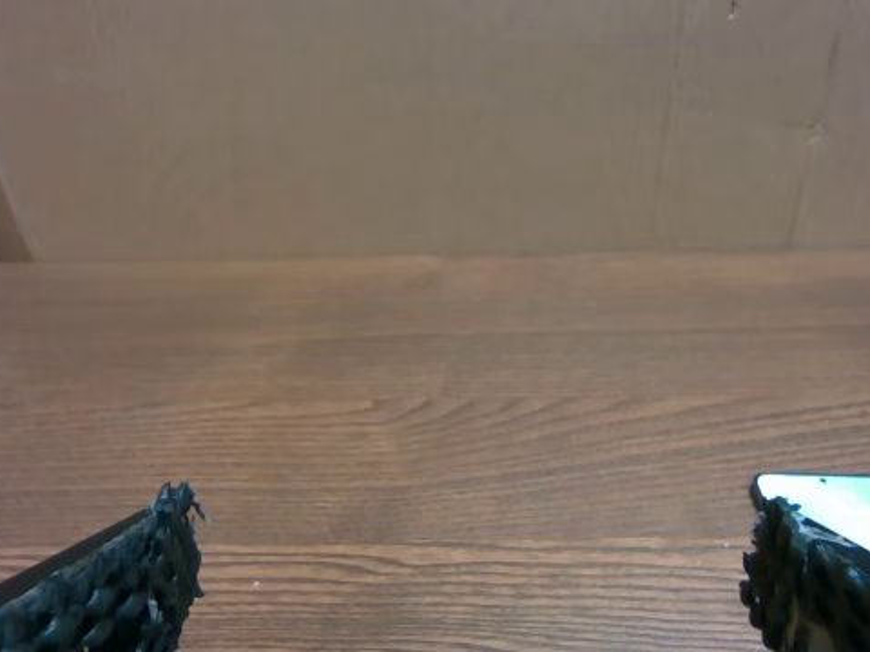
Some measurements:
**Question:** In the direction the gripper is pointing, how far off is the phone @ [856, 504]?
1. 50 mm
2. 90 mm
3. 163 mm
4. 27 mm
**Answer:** 3. 163 mm

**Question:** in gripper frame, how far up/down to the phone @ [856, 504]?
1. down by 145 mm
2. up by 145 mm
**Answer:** 1. down by 145 mm

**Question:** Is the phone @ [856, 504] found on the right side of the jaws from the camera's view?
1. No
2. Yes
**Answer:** 2. Yes

